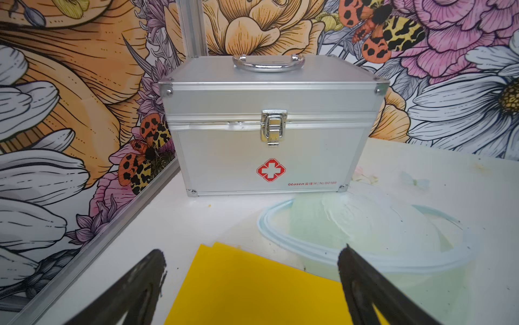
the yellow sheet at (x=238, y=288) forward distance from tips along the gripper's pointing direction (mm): 46
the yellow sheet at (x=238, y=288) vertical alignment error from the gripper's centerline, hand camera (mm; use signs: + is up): -105
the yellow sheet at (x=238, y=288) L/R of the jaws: left
